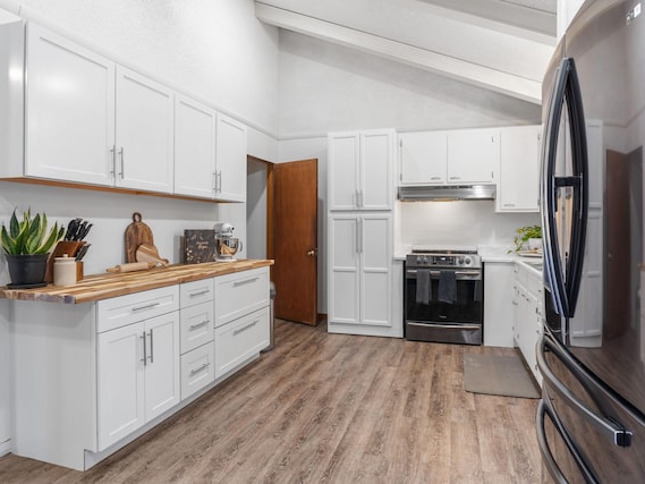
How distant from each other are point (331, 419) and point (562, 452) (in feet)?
5.41

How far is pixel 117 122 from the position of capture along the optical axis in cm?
259

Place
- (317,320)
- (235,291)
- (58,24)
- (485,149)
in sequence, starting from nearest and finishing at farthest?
1. (58,24)
2. (235,291)
3. (485,149)
4. (317,320)

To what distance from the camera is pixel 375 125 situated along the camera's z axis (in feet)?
17.5

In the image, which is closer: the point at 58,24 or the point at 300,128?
the point at 58,24

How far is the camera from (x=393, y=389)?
3.14m

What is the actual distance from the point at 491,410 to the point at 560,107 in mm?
2315

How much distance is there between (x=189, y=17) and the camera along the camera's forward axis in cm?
380

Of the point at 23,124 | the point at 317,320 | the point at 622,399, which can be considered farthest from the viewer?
the point at 317,320

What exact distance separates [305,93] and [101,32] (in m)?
3.10

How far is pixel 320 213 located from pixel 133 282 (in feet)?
11.4

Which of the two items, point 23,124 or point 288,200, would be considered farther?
point 288,200

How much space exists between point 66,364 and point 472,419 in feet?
7.84

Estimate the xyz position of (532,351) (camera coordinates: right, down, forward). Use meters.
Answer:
(1.66, 0.87, 3.17)

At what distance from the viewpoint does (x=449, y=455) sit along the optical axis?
2219 millimetres

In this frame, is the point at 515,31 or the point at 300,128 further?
the point at 300,128

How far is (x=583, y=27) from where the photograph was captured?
1055 mm

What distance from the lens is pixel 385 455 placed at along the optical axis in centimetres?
223

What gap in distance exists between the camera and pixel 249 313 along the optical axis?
11.7 ft

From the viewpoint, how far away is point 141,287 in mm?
2316

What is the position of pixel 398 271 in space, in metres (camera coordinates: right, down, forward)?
(0.86, 0.33, 4.60)

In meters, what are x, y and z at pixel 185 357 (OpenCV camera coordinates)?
(-0.90, 0.76, 2.73)

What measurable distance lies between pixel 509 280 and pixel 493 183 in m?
1.11
